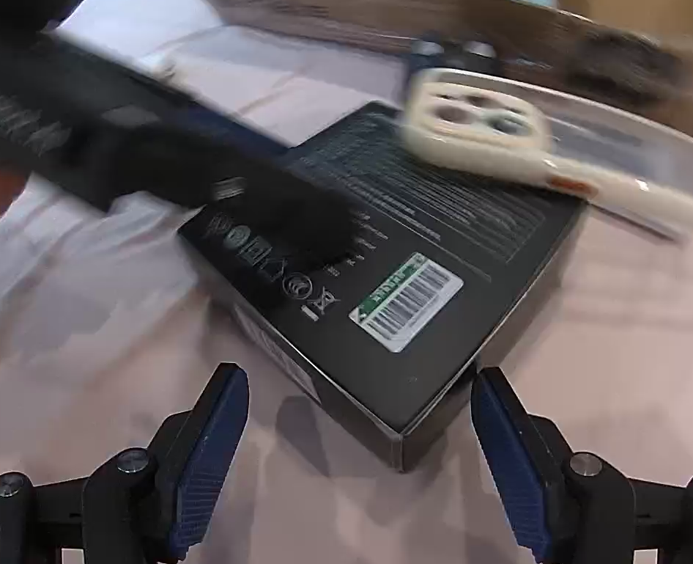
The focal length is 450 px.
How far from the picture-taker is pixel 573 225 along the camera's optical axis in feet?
0.418

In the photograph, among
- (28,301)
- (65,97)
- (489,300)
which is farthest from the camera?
(28,301)

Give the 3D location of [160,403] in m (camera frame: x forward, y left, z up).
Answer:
(0.148, 0.066, -0.044)

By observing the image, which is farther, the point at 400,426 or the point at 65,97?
the point at 400,426

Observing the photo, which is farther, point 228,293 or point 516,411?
point 228,293

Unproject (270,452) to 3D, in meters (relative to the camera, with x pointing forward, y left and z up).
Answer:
(0.135, 0.024, -0.054)

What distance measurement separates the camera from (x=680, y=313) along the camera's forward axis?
143 millimetres

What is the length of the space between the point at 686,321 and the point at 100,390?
0.230m

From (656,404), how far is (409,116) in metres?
0.132

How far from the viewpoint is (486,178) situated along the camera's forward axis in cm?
14.0

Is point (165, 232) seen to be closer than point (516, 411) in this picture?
No

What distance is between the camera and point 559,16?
0.167m

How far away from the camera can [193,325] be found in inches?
6.58

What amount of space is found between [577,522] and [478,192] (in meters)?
0.102

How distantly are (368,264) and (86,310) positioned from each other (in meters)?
0.133

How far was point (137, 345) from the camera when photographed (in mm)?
164

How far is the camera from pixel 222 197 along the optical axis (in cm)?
10.0

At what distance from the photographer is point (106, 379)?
156 mm

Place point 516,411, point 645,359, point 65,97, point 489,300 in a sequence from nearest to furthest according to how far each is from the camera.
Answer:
1. point 65,97
2. point 516,411
3. point 489,300
4. point 645,359

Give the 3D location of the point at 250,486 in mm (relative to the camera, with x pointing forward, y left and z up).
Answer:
(129, 30, -64)

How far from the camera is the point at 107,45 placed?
39.4 centimetres

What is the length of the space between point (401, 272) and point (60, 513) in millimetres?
101

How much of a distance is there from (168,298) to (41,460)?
0.087 m
